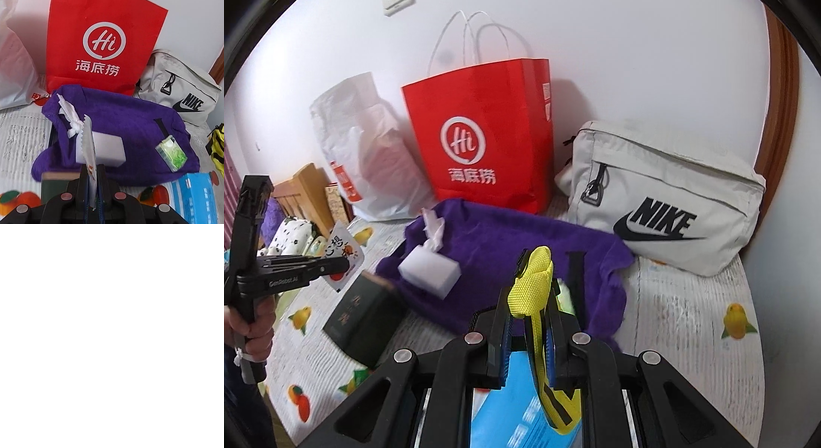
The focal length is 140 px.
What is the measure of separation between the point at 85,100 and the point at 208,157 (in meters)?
0.432

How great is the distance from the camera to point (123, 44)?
27.4 cm

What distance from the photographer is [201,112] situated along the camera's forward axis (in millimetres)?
432

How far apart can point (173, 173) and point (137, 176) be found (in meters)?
0.088

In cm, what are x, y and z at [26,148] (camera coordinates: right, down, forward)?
(-15.4, 6.3, 21.7)

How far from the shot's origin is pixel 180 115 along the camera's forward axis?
0.425 meters

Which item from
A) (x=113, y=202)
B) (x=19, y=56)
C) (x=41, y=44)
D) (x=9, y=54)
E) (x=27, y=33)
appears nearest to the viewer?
(x=113, y=202)

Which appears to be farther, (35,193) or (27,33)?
(27,33)

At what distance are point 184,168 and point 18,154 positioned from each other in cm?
35.7

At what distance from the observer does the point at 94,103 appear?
340 millimetres

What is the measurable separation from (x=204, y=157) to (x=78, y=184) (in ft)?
1.448

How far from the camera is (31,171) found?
181mm

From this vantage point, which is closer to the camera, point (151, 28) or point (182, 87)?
point (151, 28)

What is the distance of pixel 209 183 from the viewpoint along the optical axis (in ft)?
0.748

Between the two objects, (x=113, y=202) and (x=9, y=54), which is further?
(x=9, y=54)

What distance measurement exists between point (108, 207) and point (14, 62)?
26.3cm

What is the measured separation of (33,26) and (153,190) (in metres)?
0.474

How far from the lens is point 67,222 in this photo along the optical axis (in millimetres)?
55

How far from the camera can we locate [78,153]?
20.9cm

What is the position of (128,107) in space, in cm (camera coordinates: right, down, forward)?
(4.4, -1.2, 37.2)

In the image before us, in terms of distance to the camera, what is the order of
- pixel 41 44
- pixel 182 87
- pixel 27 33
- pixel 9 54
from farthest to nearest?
pixel 182 87, pixel 41 44, pixel 27 33, pixel 9 54

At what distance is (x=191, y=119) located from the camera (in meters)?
0.445

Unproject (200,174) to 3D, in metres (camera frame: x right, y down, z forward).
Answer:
(0.195, 0.122, 0.238)
